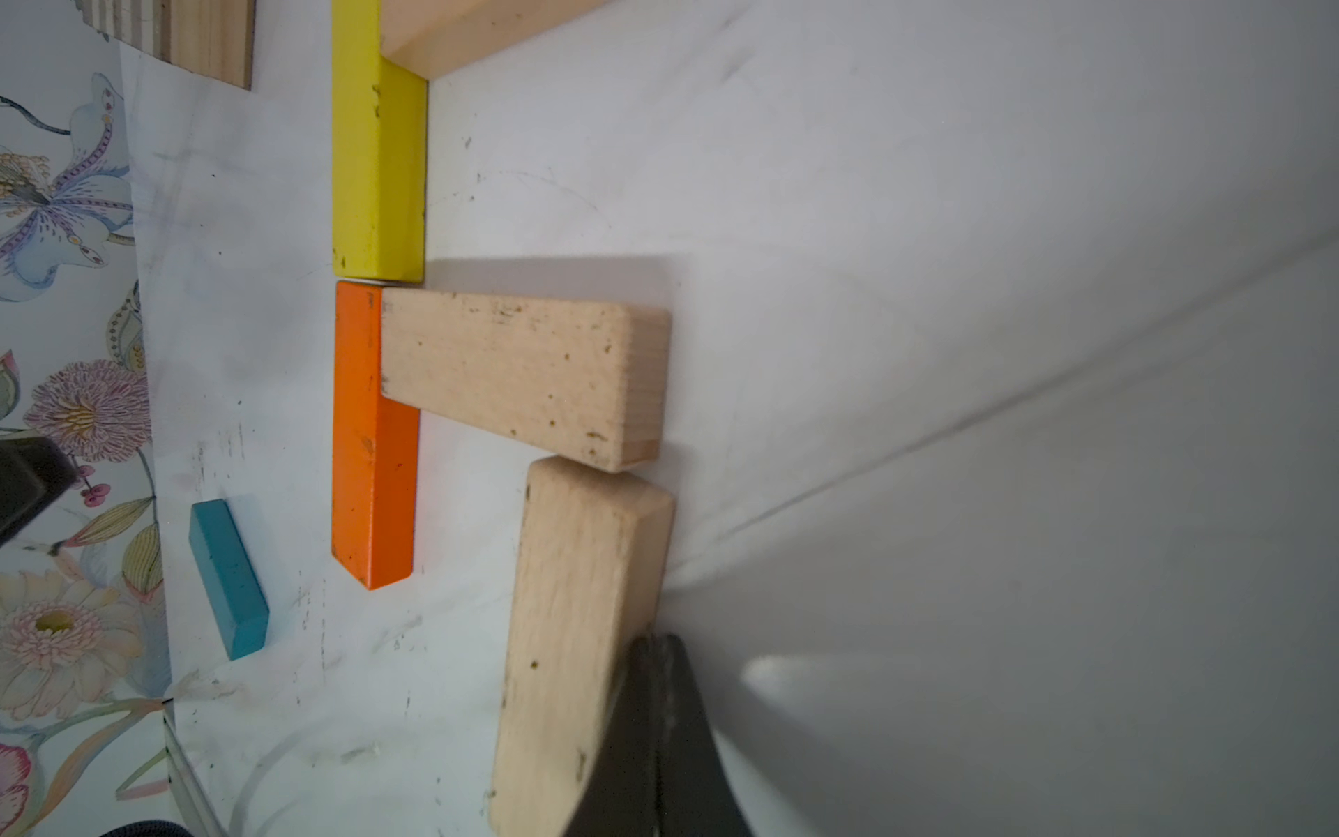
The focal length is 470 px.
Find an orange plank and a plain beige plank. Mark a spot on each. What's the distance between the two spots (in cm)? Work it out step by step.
Orange plank: at (374, 489), depth ≈ 13.9 cm
Plain beige plank: at (541, 370), depth ≈ 9.3 cm
Difference across the image ≈ 6.8 cm
Depth difference = 13.9 − 9.3 = 4.6 cm
Total distance = √(difference across the image² + depth difference²) = √(6.8² + 4.6²) = 8.2 cm
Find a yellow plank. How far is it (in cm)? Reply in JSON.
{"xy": [379, 97], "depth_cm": 12.1}
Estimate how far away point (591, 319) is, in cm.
8.4
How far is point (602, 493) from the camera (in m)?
0.087
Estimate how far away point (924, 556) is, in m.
0.070
